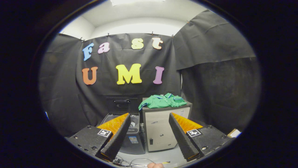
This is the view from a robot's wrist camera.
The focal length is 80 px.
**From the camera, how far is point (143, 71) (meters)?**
1.119

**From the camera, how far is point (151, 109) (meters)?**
0.533

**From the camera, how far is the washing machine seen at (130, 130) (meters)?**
0.596

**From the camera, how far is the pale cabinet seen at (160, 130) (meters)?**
0.580

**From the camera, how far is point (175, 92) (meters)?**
1.203

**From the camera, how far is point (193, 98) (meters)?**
0.915

